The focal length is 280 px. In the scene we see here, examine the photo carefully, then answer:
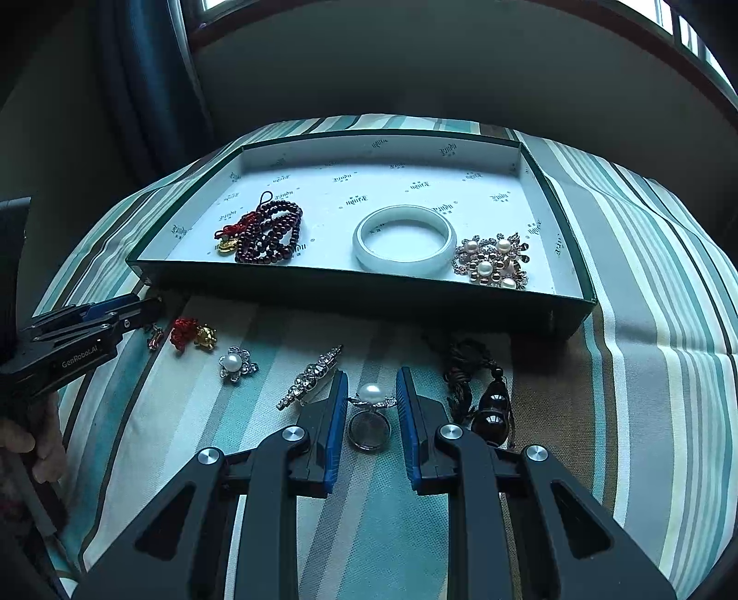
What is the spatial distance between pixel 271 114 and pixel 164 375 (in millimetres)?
863

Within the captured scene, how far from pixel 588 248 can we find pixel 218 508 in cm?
27.0

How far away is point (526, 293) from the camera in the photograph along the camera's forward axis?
0.11 m

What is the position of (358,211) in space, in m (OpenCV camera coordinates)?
(-0.010, -0.079, 0.220)

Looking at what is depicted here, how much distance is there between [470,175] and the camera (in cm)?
24.5

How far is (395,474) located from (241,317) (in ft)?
0.43

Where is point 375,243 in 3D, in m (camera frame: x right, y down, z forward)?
(0.003, -0.045, 0.193)

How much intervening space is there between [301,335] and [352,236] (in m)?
0.09

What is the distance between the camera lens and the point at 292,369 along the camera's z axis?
5.64 inches

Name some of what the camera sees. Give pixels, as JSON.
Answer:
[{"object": "pearl ring", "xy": [370, 416]}]

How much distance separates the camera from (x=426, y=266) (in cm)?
16.5

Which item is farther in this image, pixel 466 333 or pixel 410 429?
pixel 466 333

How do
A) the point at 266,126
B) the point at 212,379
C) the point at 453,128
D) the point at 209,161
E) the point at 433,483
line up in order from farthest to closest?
the point at 266,126, the point at 209,161, the point at 453,128, the point at 212,379, the point at 433,483

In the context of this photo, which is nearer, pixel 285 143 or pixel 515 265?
pixel 515 265

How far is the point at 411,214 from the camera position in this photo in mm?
202

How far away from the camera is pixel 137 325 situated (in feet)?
0.50

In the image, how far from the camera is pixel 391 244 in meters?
0.19

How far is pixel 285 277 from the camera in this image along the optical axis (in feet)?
0.47
